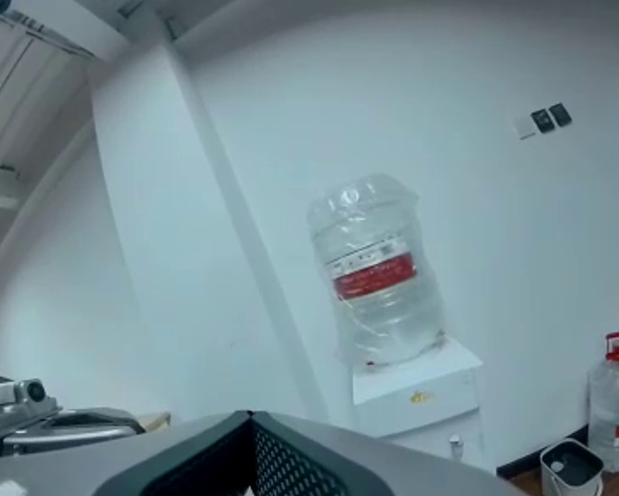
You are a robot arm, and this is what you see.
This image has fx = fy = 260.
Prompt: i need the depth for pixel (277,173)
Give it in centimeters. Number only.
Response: 113.4

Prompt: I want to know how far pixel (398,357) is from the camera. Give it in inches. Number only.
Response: 24.5

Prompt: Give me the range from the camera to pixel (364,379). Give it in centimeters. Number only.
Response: 64.0

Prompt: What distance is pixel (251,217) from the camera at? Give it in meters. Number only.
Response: 1.117

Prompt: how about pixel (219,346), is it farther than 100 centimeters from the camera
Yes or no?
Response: No

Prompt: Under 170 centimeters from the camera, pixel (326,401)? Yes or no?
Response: Yes

